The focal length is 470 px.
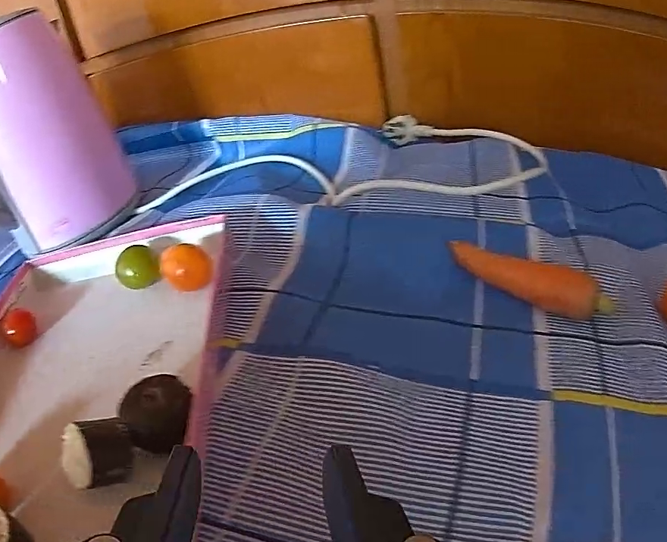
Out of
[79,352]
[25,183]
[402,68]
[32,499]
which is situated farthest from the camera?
[402,68]

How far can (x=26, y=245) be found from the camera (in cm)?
38.5

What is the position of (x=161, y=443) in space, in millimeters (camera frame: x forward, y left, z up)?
(196, 80, -80)

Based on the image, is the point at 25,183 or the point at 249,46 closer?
the point at 25,183

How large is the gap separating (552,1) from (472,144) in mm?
181

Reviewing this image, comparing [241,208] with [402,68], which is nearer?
[241,208]

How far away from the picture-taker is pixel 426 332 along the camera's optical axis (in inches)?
10.65

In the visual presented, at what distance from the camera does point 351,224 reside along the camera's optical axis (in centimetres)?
34.3

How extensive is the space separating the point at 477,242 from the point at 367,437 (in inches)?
6.81

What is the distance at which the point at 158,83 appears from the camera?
0.520m

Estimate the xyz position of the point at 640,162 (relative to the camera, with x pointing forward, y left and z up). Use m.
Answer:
(0.435, -0.349, 0.132)

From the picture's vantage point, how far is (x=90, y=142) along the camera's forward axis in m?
0.382

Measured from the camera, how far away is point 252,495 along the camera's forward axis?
0.189 meters

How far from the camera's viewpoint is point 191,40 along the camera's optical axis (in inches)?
18.98

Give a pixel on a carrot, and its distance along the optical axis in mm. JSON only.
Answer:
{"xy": [529, 277], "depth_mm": 275}

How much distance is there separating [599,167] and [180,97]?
0.474m

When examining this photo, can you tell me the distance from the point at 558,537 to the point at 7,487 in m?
0.272

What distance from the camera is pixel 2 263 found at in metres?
0.422
